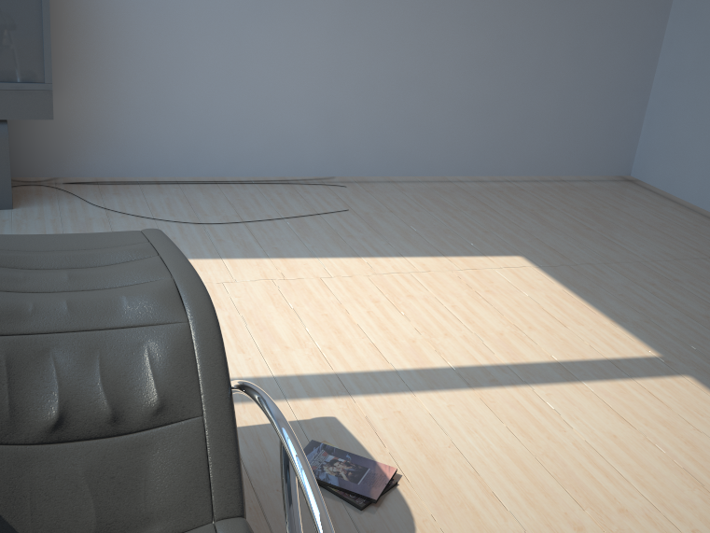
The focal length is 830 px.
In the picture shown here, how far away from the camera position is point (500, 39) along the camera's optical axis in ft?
19.1

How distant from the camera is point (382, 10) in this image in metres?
5.43

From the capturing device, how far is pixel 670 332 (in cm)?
401

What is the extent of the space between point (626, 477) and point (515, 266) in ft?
6.31

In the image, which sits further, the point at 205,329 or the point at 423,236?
the point at 423,236

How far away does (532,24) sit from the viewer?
5.86 meters

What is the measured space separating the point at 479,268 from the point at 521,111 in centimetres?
202

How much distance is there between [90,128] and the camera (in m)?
5.05

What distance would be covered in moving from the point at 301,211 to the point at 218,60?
1.08m

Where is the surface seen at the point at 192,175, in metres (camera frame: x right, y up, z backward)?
(-1.06, 0.60, -5.39)

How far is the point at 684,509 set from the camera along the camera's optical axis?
8.88ft

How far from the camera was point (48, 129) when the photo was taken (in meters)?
4.97

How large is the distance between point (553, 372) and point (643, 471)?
0.69m

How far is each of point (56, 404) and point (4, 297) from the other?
1.17 ft

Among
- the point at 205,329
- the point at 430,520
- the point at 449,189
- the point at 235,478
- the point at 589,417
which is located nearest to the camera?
the point at 235,478

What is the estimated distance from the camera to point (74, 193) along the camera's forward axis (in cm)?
497

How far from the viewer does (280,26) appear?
5227 mm

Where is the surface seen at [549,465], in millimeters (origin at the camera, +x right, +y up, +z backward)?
(674, -687, -2856)

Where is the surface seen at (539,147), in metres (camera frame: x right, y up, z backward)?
(1.40, 0.90, -6.28)

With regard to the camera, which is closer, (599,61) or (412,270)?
(412,270)

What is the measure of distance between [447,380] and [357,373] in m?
0.36

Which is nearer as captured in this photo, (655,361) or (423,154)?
(655,361)

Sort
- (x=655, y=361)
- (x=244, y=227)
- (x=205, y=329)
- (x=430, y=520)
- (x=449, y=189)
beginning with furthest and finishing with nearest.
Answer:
(x=449, y=189) → (x=244, y=227) → (x=655, y=361) → (x=430, y=520) → (x=205, y=329)
